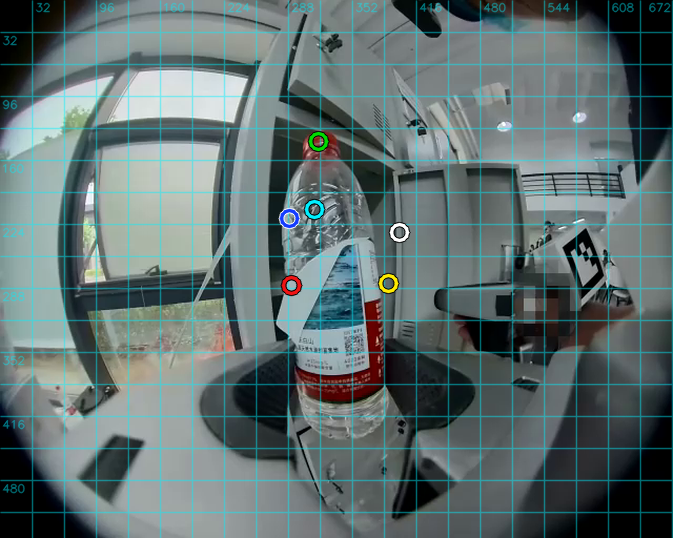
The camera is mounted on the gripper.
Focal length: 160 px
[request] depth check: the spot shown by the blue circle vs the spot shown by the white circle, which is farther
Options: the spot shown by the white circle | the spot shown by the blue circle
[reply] the spot shown by the white circle
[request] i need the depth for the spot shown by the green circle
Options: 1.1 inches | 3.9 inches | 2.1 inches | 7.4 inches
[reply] 3.9 inches
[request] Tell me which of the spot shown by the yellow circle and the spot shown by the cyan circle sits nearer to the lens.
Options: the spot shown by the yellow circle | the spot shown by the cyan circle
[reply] the spot shown by the cyan circle
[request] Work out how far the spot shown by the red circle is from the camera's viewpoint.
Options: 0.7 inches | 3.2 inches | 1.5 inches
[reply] 3.2 inches
